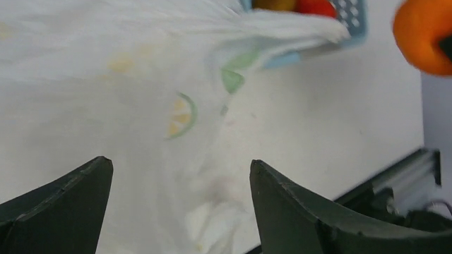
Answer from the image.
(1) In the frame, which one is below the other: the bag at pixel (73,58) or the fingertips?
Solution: The fingertips.
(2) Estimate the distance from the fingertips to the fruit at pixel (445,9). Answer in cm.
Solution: 24.3 cm.
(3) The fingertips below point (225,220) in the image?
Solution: No.
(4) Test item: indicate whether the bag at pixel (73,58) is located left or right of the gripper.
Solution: Left.
